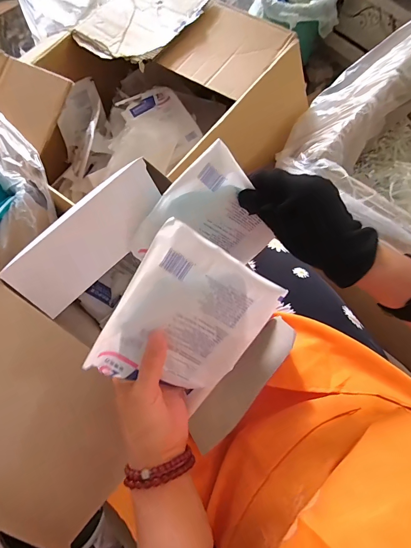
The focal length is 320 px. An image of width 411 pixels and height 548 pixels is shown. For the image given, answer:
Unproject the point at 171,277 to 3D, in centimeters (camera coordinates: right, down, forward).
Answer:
(-2.9, 0.3, 27.2)

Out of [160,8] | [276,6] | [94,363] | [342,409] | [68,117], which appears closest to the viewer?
[94,363]

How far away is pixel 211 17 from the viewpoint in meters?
0.643

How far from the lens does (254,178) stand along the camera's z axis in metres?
0.315

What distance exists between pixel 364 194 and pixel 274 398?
13.90 inches

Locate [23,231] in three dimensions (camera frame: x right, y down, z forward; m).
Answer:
(-0.293, -0.068, 0.512)

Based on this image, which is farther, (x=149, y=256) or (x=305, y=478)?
(x=305, y=478)

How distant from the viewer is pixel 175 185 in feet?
1.060

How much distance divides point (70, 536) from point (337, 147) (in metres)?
0.676

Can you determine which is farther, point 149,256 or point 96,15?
point 96,15

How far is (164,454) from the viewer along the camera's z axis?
0.288 meters

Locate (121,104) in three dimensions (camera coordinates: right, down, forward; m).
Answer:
(-0.183, -0.367, 0.687)

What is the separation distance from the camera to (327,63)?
4.090 feet

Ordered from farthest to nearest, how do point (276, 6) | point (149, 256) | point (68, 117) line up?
point (276, 6)
point (68, 117)
point (149, 256)

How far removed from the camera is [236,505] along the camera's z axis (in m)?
0.330

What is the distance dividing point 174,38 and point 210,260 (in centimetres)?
59.6

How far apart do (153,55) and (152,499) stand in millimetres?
713

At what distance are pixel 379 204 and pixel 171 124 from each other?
0.442 metres

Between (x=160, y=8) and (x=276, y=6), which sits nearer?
(x=160, y=8)

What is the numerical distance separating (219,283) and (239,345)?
0.223 feet

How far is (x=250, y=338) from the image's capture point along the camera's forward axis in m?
0.296

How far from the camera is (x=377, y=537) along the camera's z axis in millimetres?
201

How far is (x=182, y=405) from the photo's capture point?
1.082 feet
